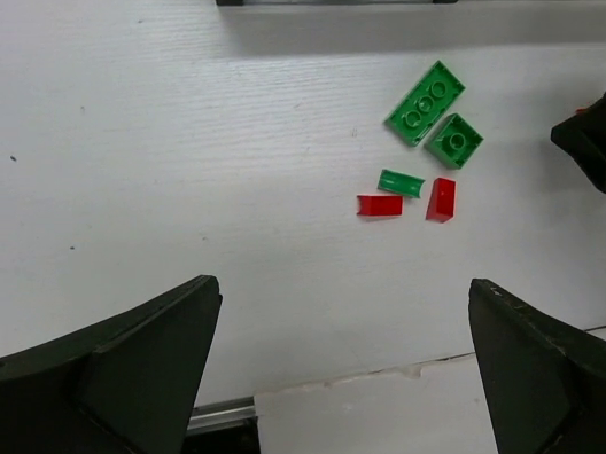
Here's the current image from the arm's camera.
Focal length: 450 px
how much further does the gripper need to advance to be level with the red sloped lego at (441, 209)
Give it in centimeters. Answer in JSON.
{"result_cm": 16.8}

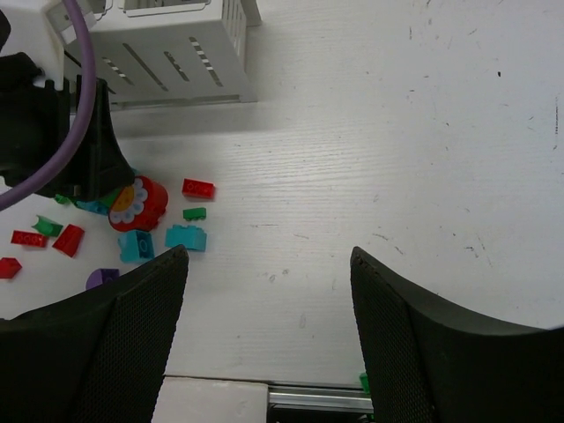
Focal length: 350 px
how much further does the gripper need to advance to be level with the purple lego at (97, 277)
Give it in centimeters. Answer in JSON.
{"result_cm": 9.3}

